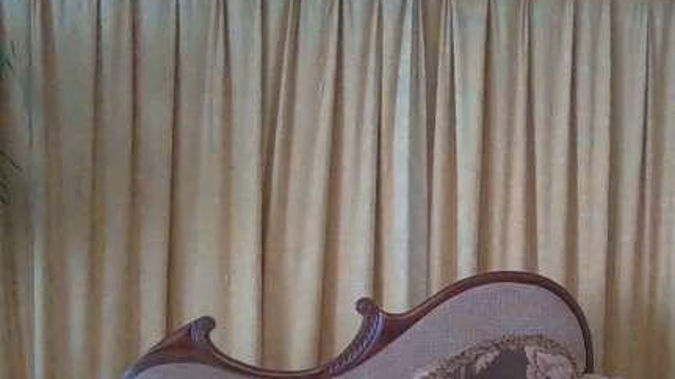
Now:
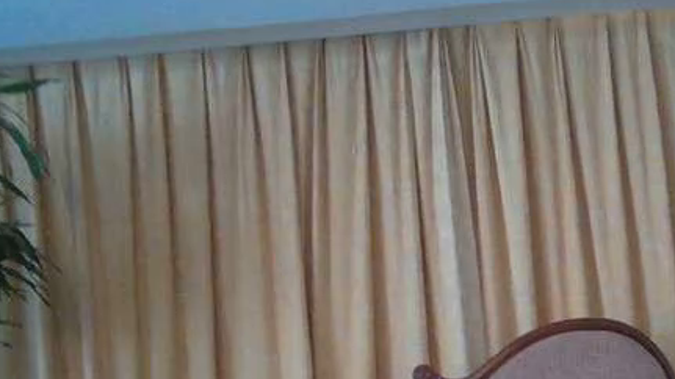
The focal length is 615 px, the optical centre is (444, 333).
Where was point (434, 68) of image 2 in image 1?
[407, 16]
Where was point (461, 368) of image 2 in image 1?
[400, 305]
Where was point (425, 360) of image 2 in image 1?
[368, 294]
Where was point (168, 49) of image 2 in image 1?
out of view
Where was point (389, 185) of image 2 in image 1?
[351, 126]
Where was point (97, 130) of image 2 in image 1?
[63, 30]
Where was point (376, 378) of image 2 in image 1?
[321, 307]
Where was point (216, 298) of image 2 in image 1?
[173, 214]
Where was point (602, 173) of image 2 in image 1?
[552, 140]
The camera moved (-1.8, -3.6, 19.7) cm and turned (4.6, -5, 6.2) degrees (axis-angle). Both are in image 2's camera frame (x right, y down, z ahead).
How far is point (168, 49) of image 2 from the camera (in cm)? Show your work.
In image 1: out of view, so can't triangulate
Depth by eye: about 253.2 cm
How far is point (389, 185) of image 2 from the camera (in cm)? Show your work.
In image 1: (351, 126)
Lens distortion: small
Corrected for the turn = (351, 126) rotated by (-4.6, 5, -6.2) degrees = (388, 189)
Disparity in y = 189 - 185 = 4 px, too small to triangulate
Depth by eye: about 255.0 cm
